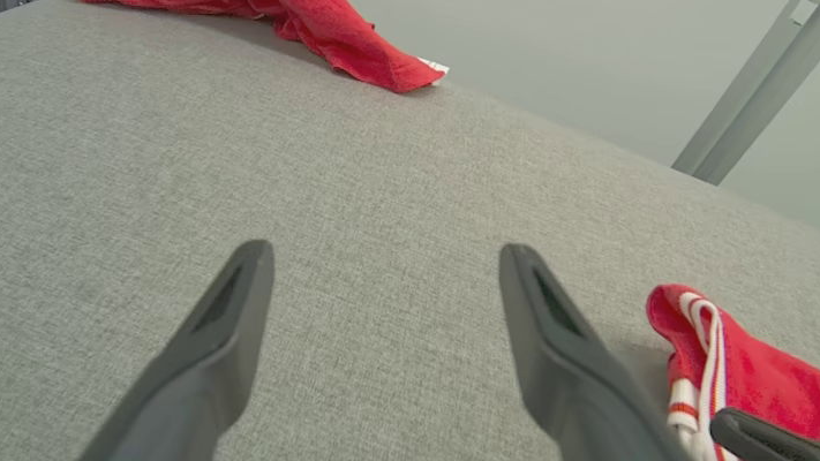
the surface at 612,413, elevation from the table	12 cm
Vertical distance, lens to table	18 cm
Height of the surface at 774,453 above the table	4 cm
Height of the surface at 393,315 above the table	0 cm
